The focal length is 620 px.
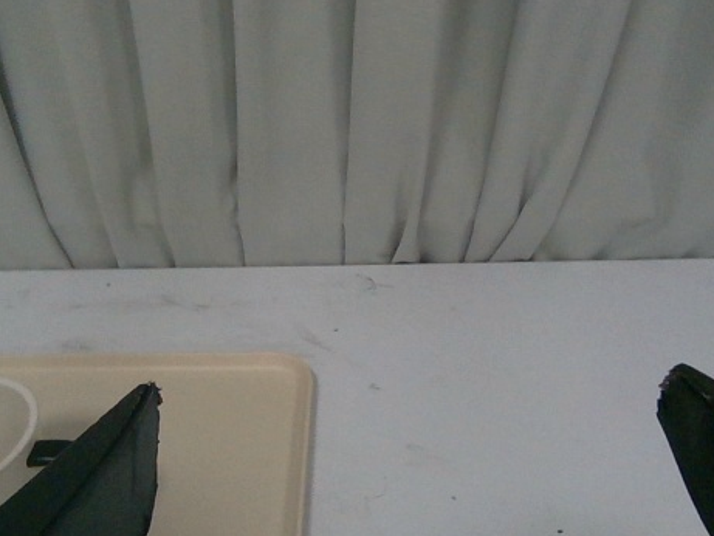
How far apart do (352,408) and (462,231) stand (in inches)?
8.79

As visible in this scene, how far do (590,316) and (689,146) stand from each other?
6.77 inches

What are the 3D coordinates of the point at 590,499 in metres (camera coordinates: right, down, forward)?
(0.148, 0.147, 0.398)

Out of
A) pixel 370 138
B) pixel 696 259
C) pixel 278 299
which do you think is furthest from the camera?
pixel 696 259

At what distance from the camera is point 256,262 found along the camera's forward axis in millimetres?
622

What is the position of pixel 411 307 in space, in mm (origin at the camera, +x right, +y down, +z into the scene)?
(49, 36, 570)

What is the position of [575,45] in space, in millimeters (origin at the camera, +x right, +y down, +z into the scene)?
(168, -171, 474)

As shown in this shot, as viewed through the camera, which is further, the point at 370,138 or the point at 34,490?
the point at 370,138

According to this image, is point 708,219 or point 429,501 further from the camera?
point 708,219

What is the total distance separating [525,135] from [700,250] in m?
0.25

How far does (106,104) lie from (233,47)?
117 mm

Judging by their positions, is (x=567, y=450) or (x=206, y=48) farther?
(x=206, y=48)

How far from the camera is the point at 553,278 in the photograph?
0.61 m

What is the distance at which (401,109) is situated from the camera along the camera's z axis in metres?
0.50

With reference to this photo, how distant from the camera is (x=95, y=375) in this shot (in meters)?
0.49

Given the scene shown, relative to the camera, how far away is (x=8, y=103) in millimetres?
514

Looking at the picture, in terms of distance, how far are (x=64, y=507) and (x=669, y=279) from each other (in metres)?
0.63

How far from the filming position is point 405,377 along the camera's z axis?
49.3 centimetres

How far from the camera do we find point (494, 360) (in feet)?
1.67

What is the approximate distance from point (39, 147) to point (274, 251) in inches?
9.19

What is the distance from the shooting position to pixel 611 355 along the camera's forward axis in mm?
516

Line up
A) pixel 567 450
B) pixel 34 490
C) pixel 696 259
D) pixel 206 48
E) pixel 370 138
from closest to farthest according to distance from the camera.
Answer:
pixel 34 490 → pixel 567 450 → pixel 206 48 → pixel 370 138 → pixel 696 259

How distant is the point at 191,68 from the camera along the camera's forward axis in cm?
47.5
